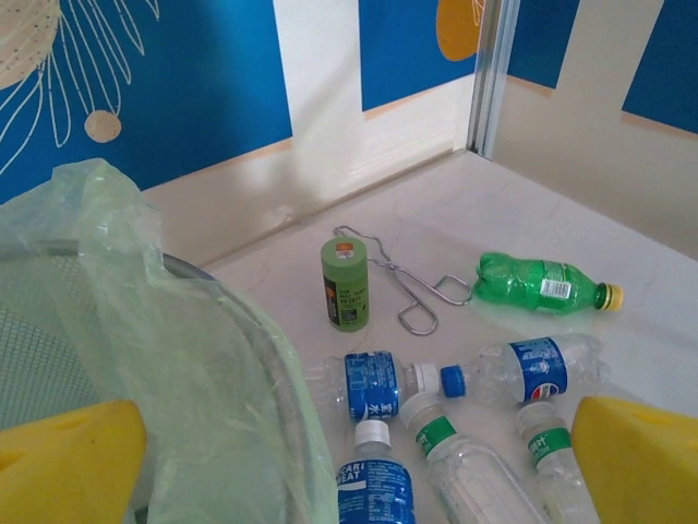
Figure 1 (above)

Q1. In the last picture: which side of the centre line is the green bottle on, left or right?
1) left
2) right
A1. 2

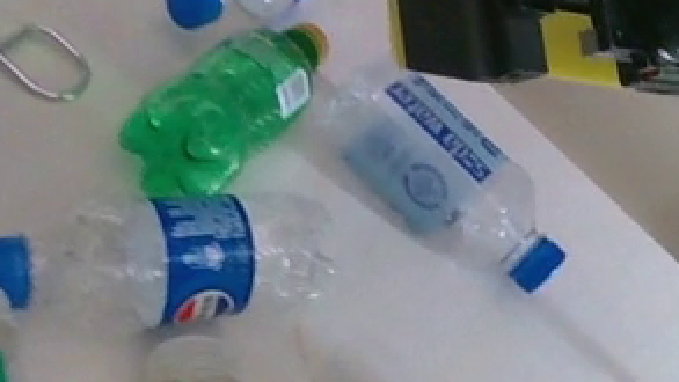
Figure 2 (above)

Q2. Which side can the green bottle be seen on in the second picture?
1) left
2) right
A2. 1

